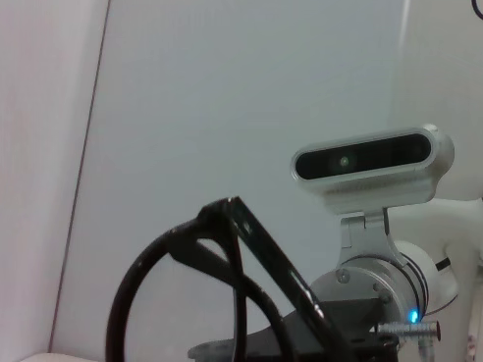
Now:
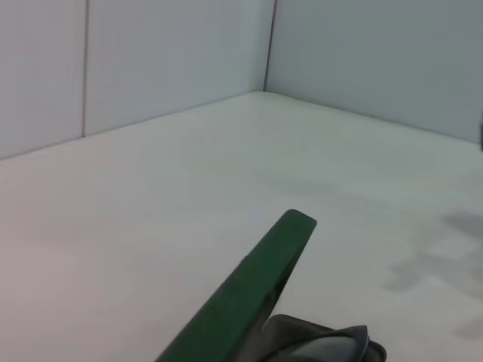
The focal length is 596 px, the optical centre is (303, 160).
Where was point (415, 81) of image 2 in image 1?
[228, 332]
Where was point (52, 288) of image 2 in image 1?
out of view
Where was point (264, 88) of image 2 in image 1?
[49, 348]
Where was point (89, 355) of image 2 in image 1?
out of view
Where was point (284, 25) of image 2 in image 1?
[76, 273]
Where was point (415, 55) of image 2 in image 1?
[227, 302]
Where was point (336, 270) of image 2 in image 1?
out of view
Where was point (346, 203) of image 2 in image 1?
out of view
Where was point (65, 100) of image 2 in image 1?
out of view
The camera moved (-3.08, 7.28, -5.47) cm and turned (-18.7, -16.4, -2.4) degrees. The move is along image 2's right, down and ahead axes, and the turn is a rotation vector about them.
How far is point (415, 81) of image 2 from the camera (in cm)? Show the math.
In image 1: (228, 332)
Lens distortion: small
Corrected for the turn = (228, 332) rotated by (18.7, 16.4, 2.4) degrees = (398, 132)
Parallax in y = 132 - 81 = 51 px
Pixels from centre = 132 - 160 = -28 px
Depth = (focal length * move down - pixels from centre * move ahead) / parallax = (596 * 7.28 - (-28) * (-5.47)) / 51 = (4338.88 - 153.16) / 51 = 4185.72 / 51 = 82.1 cm
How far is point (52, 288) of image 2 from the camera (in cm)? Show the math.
In image 1: out of view, so can't triangulate
Estimated depth: about 34.5 cm
